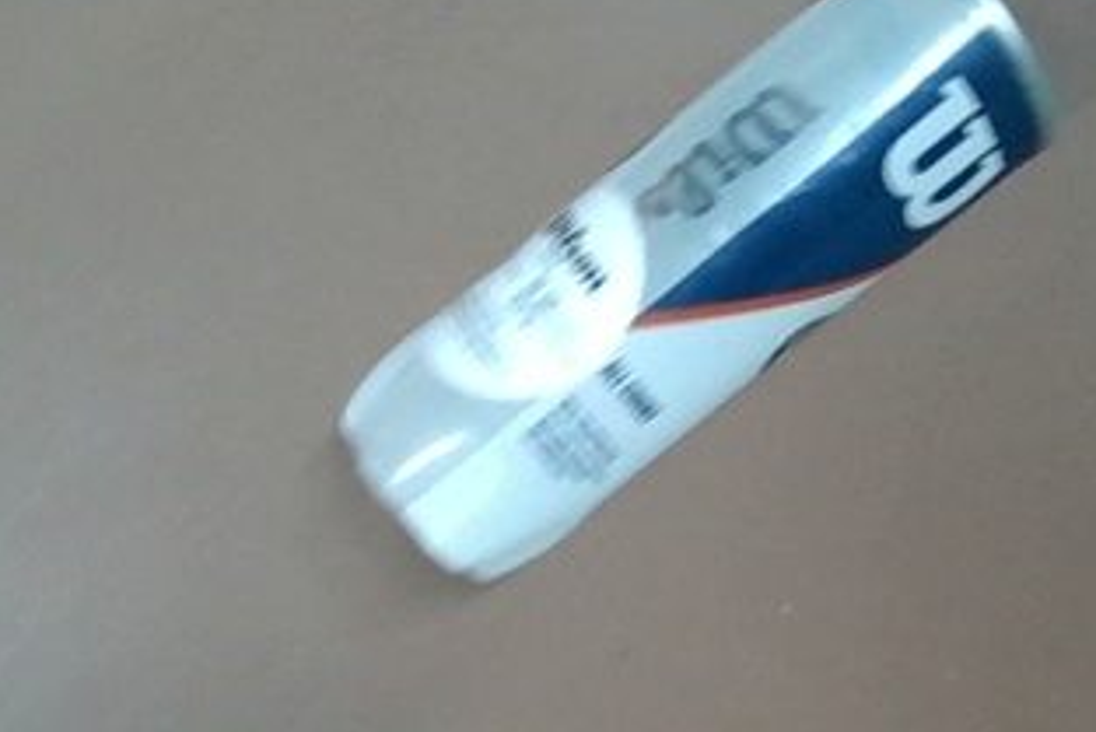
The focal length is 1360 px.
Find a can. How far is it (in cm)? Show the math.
Location: (688, 257)
Opposite edges: (392, 512), (1008, 10)
Span in the image = sqrt((1008 - 392)^2 + (512 - 10)^2) = 795 px
True span: about 21.2 cm
Depth = focal length * true span / span in the image = 1360 * 21.2 / 795 = 36.3 cm
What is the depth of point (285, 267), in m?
0.429
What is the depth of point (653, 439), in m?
0.382
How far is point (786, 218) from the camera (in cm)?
36.2
